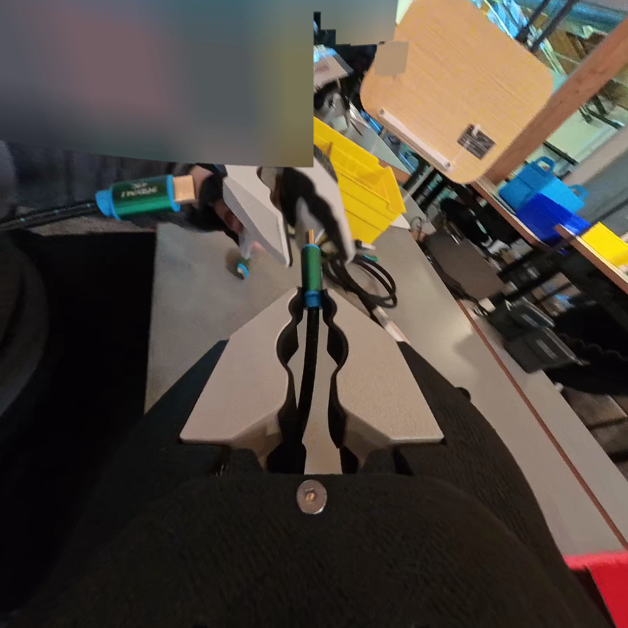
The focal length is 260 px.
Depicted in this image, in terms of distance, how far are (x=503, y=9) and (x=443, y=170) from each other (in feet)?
18.961

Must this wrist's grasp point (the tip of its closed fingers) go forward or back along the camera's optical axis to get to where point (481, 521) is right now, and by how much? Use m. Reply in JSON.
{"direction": "back", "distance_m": 0.106}

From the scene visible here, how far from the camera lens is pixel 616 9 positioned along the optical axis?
2.842 meters

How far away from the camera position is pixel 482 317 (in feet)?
1.990

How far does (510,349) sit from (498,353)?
4.2 cm

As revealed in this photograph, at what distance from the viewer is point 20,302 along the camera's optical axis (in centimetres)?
25.2

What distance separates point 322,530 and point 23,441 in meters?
0.335

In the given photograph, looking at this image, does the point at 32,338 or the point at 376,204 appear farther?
the point at 376,204

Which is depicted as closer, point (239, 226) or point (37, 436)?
point (239, 226)

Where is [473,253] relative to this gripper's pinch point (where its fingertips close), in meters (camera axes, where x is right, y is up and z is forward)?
(0.420, 0.145, 0.542)

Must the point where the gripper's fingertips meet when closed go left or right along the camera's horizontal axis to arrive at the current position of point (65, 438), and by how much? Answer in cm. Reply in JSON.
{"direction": "left", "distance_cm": 23.3}

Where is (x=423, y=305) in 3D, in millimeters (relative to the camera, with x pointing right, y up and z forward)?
(211, 17, 509)

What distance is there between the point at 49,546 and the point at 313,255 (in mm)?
326

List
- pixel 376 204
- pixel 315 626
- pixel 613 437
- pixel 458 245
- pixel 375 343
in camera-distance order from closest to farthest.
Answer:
pixel 315 626, pixel 375 343, pixel 376 204, pixel 458 245, pixel 613 437

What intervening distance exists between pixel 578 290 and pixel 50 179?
4989 mm

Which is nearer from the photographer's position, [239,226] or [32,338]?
[239,226]

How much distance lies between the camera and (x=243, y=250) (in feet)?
0.603

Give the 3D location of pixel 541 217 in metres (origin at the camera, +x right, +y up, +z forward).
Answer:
(1.367, 0.582, 1.581)

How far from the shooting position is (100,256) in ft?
1.191

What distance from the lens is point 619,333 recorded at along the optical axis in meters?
1.289

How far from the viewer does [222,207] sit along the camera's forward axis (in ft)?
0.648

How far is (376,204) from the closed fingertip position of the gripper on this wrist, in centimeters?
36.6

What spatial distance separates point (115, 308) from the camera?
1.057 ft

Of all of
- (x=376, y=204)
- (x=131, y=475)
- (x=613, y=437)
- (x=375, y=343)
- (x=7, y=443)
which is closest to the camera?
(x=131, y=475)

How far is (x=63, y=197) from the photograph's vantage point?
0.802 feet

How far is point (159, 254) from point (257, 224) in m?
0.203

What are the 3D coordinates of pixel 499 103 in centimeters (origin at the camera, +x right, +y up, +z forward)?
(38.6, 43.7, 54.7)
